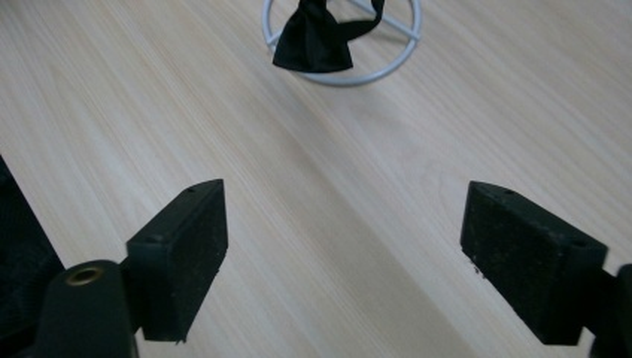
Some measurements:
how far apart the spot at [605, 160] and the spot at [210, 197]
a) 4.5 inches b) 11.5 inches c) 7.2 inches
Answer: b)
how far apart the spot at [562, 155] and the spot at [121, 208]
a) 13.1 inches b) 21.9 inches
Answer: a)
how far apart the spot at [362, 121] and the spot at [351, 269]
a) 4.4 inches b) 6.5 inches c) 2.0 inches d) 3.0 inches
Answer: a)
